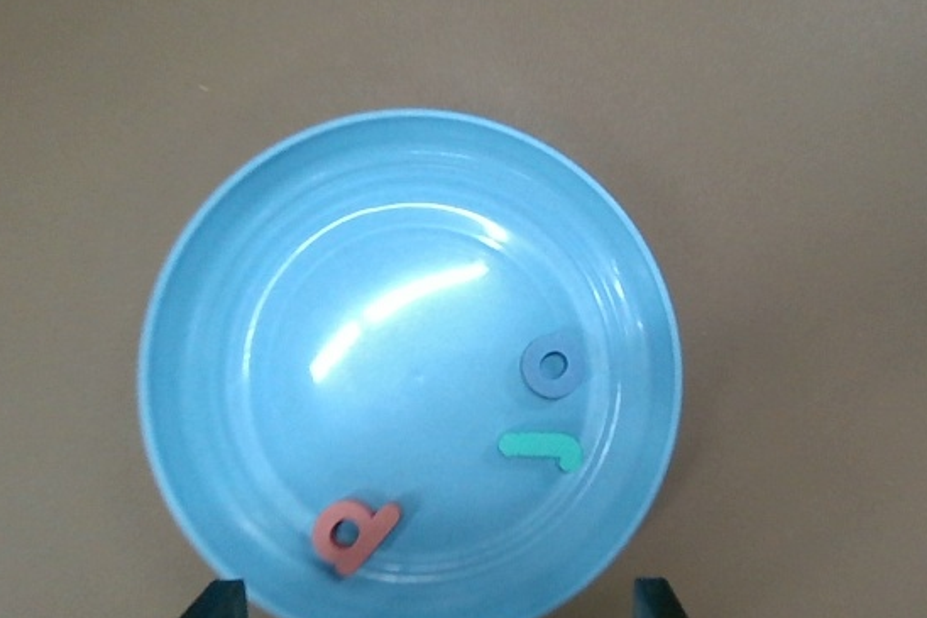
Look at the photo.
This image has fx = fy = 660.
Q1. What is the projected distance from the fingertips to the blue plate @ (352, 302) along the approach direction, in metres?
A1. 0.099 m

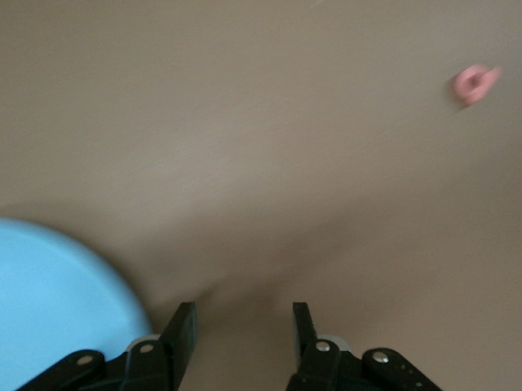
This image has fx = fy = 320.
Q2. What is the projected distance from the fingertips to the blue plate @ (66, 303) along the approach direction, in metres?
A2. 0.029 m

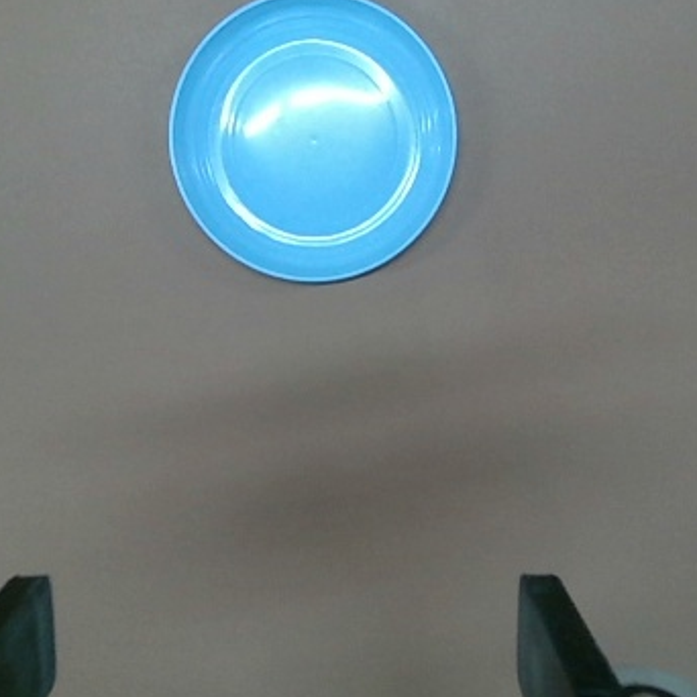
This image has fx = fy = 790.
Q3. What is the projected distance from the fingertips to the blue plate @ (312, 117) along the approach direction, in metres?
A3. 0.406 m

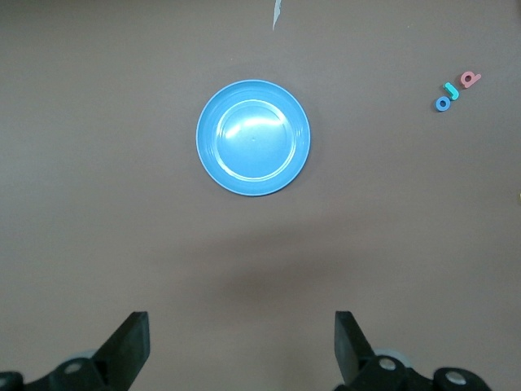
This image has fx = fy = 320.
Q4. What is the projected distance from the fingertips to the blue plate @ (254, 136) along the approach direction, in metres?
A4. 0.410 m

